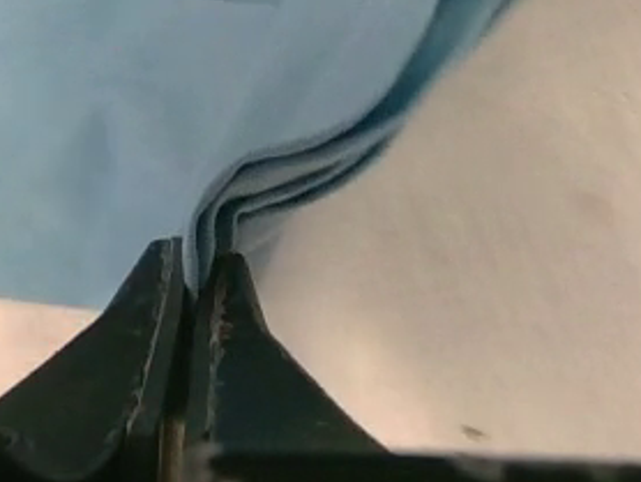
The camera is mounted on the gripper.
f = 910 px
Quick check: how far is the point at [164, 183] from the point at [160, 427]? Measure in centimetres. 16.5cm
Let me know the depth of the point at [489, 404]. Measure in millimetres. 250mm
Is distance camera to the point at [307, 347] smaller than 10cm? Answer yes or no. no
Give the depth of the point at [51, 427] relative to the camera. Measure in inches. 3.0in
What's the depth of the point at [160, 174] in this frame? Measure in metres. 0.239m
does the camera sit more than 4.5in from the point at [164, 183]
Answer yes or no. yes
